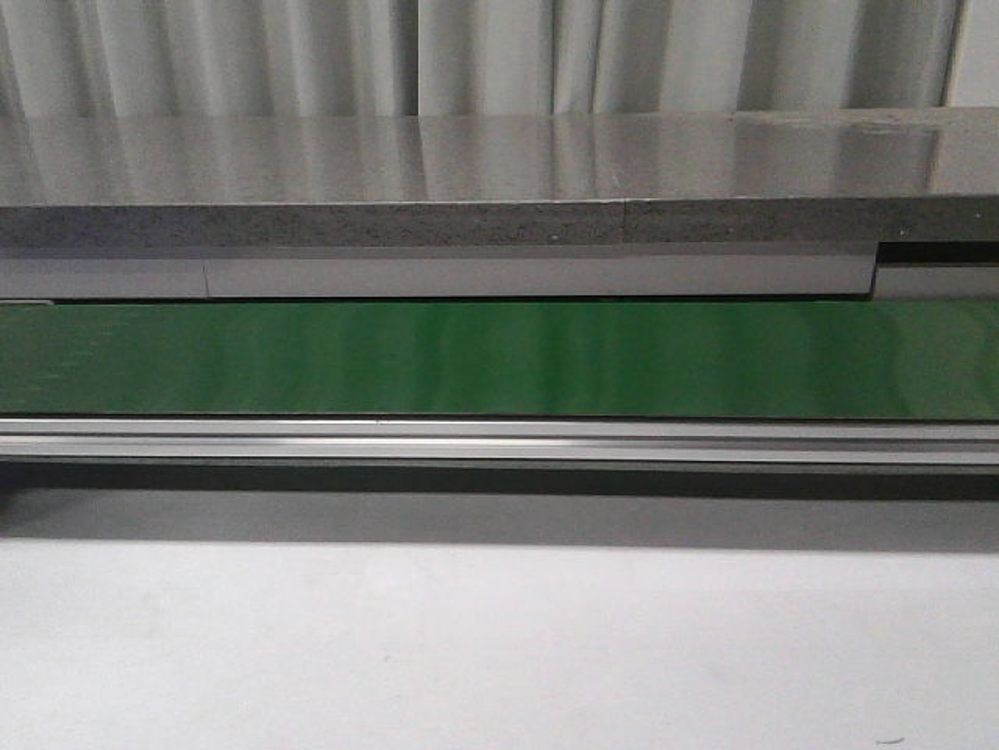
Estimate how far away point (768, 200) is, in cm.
63.8
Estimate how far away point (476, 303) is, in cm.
48.3
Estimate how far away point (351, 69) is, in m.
1.300
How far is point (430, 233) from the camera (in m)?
0.661
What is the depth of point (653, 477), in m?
0.428
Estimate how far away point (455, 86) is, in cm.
123.9
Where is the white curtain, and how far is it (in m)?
(60, 58), 1.261 m
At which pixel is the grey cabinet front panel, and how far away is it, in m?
(661, 271), 0.679 m
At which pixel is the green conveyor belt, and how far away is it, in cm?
(921, 358), 39.8 cm
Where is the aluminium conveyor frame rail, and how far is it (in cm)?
(620, 441), 36.0 cm
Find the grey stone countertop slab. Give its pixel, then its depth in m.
(319, 178), 1.290 m
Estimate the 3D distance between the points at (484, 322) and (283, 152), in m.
1.014
